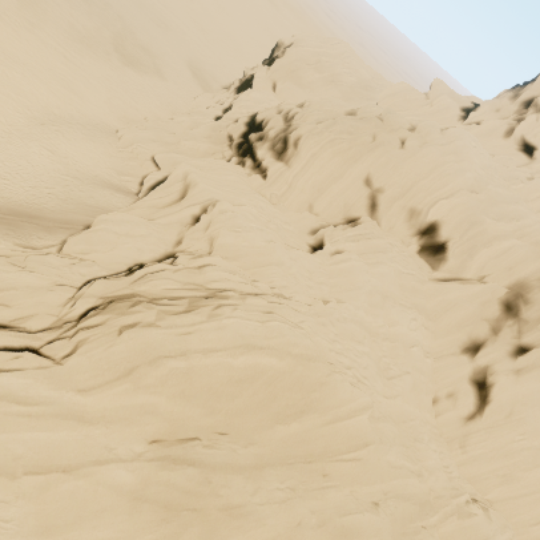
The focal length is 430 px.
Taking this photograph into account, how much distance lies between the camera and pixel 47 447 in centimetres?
1132

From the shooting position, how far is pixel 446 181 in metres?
26.0

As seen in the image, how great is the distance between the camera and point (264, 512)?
529 inches

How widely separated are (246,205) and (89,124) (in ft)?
70.0

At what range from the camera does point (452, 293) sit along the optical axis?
25612 mm

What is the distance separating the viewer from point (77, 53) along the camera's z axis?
4409 cm

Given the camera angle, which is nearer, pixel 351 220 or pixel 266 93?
pixel 351 220

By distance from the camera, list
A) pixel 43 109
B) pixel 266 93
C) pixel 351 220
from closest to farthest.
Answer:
1. pixel 351 220
2. pixel 43 109
3. pixel 266 93

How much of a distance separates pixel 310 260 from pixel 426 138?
12.0 metres

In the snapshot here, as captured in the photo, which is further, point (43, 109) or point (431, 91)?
point (431, 91)

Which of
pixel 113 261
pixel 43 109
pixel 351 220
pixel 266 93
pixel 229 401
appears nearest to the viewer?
pixel 229 401

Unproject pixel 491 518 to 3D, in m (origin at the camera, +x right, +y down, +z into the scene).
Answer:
(9.99, 11.21, 18.15)

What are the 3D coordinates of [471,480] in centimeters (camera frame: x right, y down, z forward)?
(1043, 1095, 2105)

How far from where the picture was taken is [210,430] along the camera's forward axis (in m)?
14.0

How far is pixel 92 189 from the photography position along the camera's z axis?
3322 centimetres

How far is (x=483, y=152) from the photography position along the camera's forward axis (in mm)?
29118

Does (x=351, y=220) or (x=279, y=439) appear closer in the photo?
(x=279, y=439)

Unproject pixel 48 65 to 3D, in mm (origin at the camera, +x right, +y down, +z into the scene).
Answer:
(-19385, -17524, 39306)

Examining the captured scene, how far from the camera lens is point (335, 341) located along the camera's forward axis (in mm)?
19034

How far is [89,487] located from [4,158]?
26.9 metres

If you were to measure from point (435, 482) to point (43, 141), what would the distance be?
34.9 m

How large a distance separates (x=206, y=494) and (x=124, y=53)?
53.1 metres

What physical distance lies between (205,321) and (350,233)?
15.1 m
